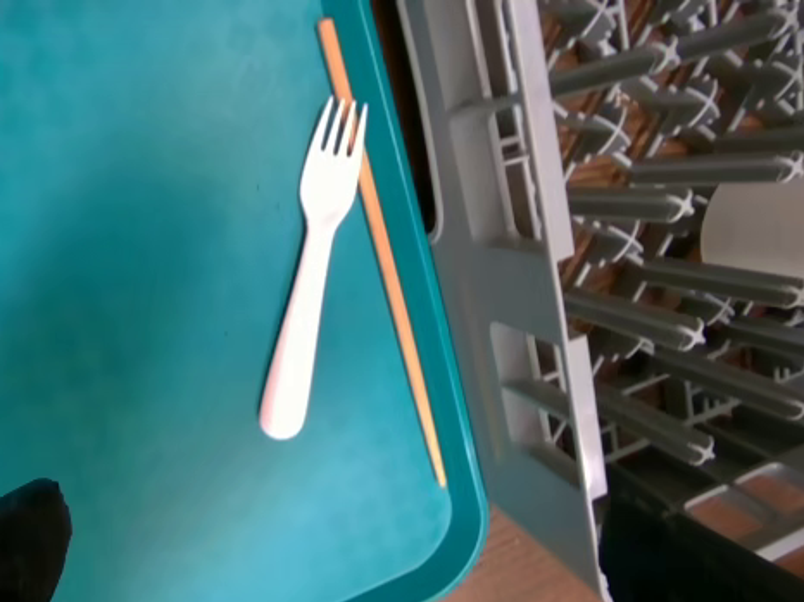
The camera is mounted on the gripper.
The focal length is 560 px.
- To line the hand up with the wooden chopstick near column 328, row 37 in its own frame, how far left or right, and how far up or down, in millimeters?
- 3 mm to the left; 73 mm up
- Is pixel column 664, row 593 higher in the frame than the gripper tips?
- no
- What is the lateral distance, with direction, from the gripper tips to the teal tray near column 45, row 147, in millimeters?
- 119 mm to the left
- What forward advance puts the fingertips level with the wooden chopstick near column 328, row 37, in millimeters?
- 200 mm
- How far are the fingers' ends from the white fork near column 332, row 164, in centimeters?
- 18.7 cm
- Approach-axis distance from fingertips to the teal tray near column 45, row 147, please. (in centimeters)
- 16.5 cm
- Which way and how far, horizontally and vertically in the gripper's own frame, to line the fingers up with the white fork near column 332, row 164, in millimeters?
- 2 mm to the left; 20 mm up
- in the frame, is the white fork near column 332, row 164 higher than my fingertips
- yes
